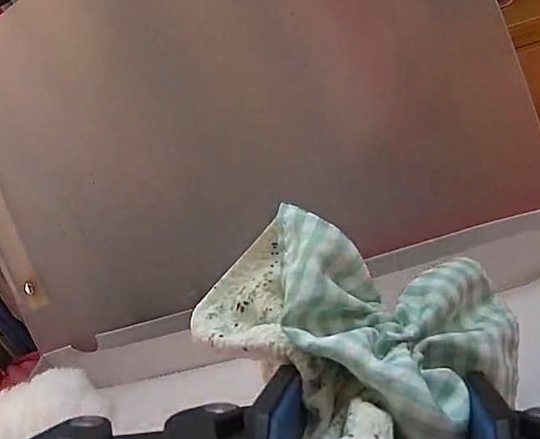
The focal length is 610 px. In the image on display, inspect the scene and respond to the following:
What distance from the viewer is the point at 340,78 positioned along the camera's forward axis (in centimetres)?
25.7

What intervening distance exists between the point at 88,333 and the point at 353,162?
191 mm

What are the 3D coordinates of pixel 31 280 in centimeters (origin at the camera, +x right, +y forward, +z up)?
(-14.7, 35.5, -3.6)

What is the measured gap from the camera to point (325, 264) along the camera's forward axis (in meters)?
0.14

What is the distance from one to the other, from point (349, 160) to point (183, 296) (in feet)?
0.40

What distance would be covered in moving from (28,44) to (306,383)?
26.7 centimetres

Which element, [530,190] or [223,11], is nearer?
[530,190]

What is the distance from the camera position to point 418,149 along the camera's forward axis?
0.827 feet

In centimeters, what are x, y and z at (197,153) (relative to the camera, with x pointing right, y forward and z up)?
(-3.6, 29.7, 3.2)

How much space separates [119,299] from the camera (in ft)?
1.11

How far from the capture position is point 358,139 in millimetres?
263

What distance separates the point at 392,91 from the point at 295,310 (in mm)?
145

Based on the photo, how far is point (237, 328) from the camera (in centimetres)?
14.8

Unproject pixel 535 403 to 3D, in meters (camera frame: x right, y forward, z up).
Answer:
(0.088, 0.187, -0.063)

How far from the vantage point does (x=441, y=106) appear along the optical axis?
24.1cm

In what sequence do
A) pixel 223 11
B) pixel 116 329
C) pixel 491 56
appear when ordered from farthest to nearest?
pixel 116 329, pixel 223 11, pixel 491 56

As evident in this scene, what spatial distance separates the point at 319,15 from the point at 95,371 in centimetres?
22.9

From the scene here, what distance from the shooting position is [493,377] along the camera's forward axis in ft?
0.40

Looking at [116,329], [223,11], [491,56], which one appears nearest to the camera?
[491,56]

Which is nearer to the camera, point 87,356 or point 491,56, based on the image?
point 491,56

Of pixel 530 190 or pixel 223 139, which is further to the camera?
pixel 223 139

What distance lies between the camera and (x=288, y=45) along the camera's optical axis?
0.26 metres

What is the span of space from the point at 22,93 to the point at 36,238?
84 millimetres
